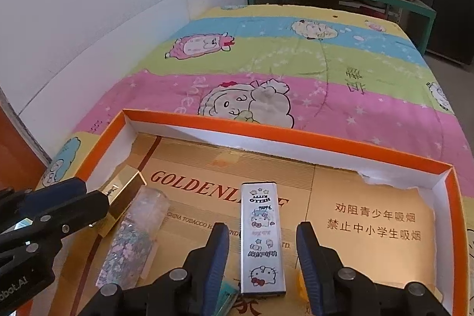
<question>At what distance from the camera does the silver Hello Kitty case appear? Reply in plain English.</question>
<answer>Along the camera's viewing axis, the silver Hello Kitty case is 13.7cm out.</answer>
<question>From this photo, how wide is the silver Hello Kitty case? Reply in plain English.</question>
<answer>A grasp on the silver Hello Kitty case requires a jaw opening of about 2.4cm.</answer>
